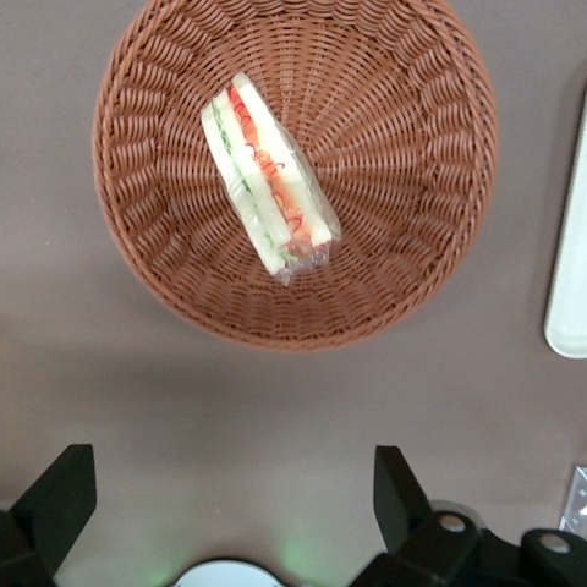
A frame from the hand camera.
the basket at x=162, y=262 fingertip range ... 257 millimetres
